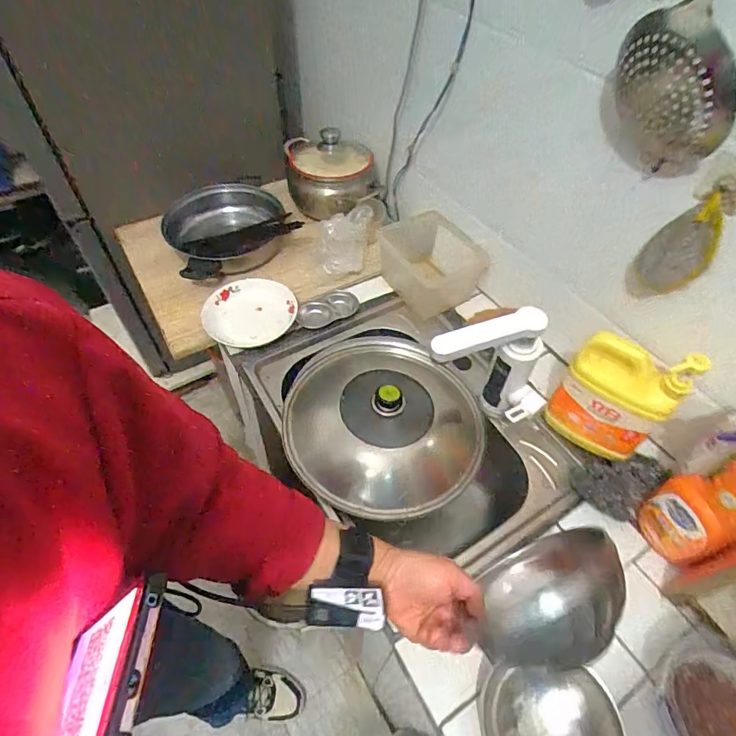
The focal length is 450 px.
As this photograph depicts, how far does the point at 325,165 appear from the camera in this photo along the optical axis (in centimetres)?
107.8

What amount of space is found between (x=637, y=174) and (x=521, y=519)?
0.53 m

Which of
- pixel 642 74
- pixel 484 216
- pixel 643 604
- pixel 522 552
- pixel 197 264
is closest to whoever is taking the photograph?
pixel 522 552

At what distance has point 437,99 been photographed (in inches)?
36.28

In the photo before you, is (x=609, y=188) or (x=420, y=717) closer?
(x=609, y=188)

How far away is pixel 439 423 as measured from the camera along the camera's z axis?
0.83 meters

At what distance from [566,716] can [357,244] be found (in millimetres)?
871

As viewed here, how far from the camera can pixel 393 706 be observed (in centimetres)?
111.9

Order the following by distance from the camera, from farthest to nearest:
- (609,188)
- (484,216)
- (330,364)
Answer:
1. (484,216)
2. (330,364)
3. (609,188)

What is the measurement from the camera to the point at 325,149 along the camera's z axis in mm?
1066

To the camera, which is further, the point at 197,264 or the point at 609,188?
the point at 197,264

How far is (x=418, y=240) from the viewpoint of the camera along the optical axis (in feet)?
3.24

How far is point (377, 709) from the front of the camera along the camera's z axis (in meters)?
1.13

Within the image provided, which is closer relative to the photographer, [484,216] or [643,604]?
[643,604]

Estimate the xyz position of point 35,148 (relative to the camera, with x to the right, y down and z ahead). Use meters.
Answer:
(-0.673, -0.444, 0.906)

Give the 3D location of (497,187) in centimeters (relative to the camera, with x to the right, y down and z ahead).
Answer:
(36.6, -51.3, 127.4)

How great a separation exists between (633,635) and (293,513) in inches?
19.15

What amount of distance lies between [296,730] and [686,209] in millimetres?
1373

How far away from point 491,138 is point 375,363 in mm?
684

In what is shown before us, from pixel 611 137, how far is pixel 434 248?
388mm

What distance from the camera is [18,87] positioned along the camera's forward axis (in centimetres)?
81.8

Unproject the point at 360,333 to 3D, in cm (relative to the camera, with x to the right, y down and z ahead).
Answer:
(-1.6, -7.1, 92.0)

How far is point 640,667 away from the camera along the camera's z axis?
56.9 centimetres
